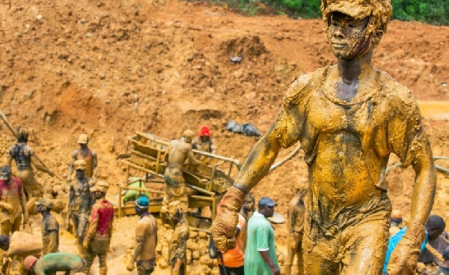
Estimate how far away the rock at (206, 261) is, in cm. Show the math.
Edge pixels: (199, 259), (215, 263)
Real span: about 28.6 cm
Apparent span = sqrt((215 - 199)^2 + (263 - 259)^2) = 16 px
Focal length: about 830 px
Distance = focal length * real span / apparent span = 830 * 28.6 / 16 = 1483.6 cm
